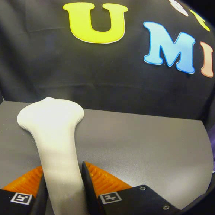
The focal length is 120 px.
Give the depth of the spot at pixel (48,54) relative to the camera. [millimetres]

It's 547 mm away.

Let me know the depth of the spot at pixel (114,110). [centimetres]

83.9 cm from the camera.

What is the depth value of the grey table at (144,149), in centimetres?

Somewhere near 21.2 cm.

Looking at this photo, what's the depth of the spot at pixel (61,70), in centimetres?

Close to 62.0 cm.

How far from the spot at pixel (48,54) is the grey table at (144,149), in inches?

About 25.8 in.

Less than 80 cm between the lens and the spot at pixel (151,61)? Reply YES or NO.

YES

